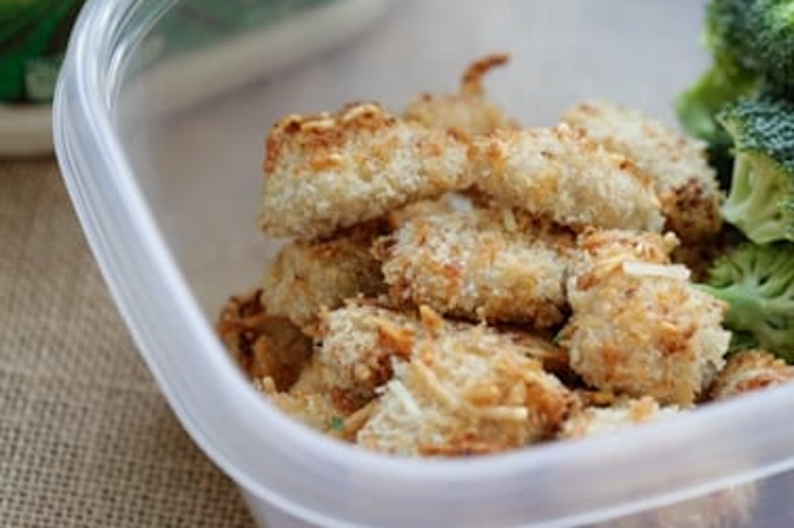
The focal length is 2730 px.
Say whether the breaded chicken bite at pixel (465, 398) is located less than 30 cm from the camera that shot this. no
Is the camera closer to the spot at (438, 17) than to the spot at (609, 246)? no
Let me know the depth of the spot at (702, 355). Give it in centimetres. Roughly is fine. 48 cm
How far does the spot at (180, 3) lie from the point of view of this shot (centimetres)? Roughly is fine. 54 cm
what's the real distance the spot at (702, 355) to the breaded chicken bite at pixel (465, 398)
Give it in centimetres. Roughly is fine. 4 cm
